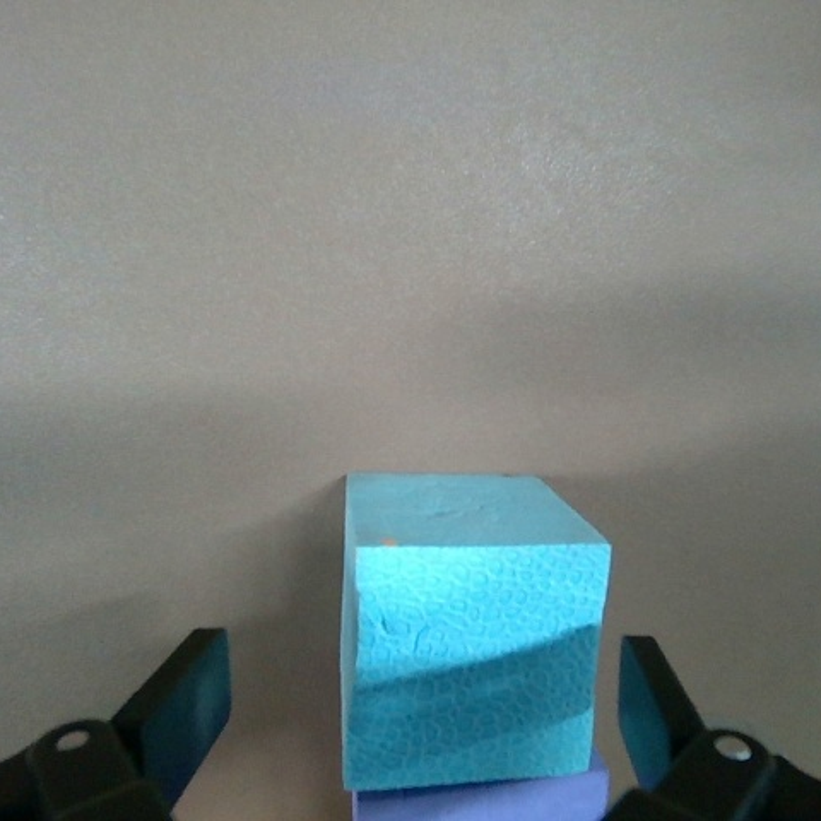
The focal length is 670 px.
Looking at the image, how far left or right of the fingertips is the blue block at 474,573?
1.2 centimeters to the right.
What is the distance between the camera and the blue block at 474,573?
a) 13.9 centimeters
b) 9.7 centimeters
a)
